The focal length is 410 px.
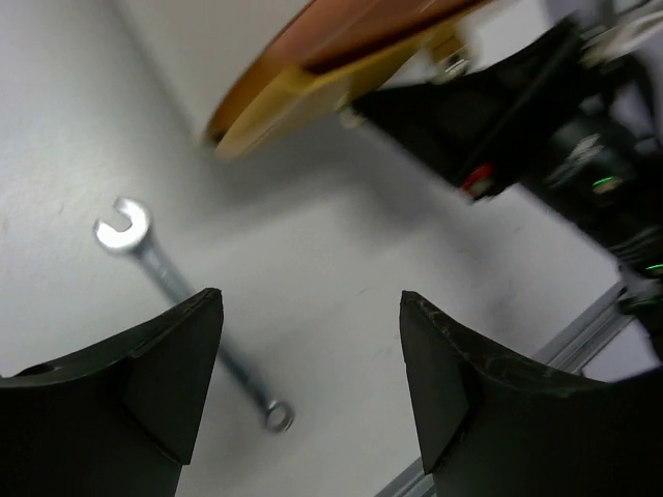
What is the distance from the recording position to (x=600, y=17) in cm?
19.8

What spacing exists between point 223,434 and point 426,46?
0.860ft

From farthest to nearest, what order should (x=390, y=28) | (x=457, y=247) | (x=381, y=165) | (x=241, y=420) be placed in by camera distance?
1. (x=457, y=247)
2. (x=381, y=165)
3. (x=241, y=420)
4. (x=390, y=28)

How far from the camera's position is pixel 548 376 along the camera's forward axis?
7.1 cm

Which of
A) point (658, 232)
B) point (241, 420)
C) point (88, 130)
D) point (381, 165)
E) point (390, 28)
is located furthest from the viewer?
point (381, 165)

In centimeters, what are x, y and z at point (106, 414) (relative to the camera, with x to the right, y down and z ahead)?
(-3.9, 2.9, 7.2)

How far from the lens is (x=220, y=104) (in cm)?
16.4

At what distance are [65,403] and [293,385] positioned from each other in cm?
24.3

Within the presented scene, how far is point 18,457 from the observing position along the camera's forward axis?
2.22 inches

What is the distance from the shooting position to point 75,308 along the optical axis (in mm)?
232

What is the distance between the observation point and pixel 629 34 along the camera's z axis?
19.9 cm

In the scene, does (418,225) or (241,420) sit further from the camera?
(418,225)

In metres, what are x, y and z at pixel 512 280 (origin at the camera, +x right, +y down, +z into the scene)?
(0.187, 0.027, 0.402)

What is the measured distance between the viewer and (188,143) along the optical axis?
0.261 meters

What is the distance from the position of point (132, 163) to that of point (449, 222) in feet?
0.849

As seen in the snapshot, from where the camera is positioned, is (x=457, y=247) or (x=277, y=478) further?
(x=457, y=247)

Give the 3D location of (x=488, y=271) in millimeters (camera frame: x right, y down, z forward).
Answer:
(157, 18, 386)

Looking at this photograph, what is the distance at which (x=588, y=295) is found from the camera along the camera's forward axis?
1.520 feet

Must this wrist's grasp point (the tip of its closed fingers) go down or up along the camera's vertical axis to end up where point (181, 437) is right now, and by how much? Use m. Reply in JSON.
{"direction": "down", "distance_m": 0.034}

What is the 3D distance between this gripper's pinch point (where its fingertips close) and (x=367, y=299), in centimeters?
17.9

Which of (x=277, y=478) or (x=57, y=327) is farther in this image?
(x=277, y=478)

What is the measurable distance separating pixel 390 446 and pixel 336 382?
78 mm

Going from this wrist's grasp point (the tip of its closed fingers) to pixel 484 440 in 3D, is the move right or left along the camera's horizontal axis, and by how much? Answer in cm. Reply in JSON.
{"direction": "right", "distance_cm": 3.3}

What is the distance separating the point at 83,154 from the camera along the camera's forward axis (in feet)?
0.769

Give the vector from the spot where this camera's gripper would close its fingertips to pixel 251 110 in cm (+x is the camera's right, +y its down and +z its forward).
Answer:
(-2.3, -7.2, 0.9)

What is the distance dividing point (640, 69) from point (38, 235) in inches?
13.03

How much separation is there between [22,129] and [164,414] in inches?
8.16
